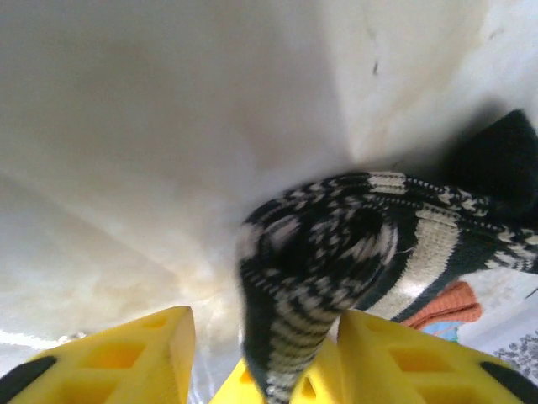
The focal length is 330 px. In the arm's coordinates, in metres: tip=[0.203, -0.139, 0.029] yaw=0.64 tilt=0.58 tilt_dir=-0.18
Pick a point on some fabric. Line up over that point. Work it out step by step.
Fabric: pixel (456, 303)
Spot straight below the gripper: (266, 325)
Offset right in the image ≈ 0.141 m
Offset up in the image ≈ -0.117 m, ignoring height (the point only appears above the landing spot because of the viewpoint)
Image right, in the arm's axes = (cos(yaw), sin(yaw)) = (cos(0.64), sin(0.64)) = (0.802, 0.597)
Image up, in the arm's axes = (-sin(yaw), cos(yaw)) = (-0.597, 0.802)
Move = offset right × image right + offset up × image up = 0.141 × (0.802, 0.597) + (-0.117) × (-0.597, 0.802) = (0.183, -0.010) m
Target = tip + move = (0.203, -0.139) + (0.183, -0.010) = (0.386, -0.149) m
Distance to move = √(0.183² + (-0.010)²) = 0.183 m
Lined up to begin with (within 0.02 m)? 0.183 ≥ 0.02, so no
